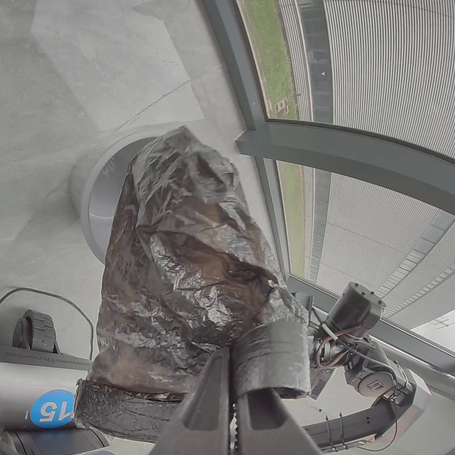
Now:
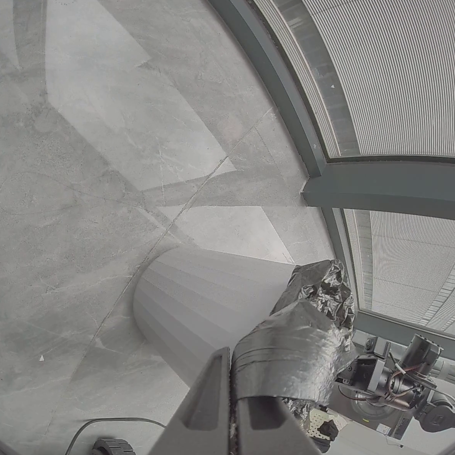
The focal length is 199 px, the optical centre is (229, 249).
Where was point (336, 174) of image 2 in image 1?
[273, 132]
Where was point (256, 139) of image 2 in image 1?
[199, 86]
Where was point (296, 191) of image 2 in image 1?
[230, 138]
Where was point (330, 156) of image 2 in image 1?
[270, 116]
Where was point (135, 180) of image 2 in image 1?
[94, 95]
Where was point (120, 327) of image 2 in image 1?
[61, 202]
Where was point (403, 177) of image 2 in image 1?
[320, 139]
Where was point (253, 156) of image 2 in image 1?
[192, 98]
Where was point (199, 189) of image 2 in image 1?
[140, 112]
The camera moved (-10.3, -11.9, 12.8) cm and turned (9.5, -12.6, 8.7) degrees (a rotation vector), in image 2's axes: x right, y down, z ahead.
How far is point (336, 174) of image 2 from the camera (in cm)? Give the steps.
In image 1: (273, 132)
Lens distortion: too large to triangulate
Estimated depth: about 55.4 cm
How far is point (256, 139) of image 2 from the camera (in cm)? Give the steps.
In image 1: (199, 86)
Lens distortion: too large to triangulate
Estimated depth: about 43.3 cm
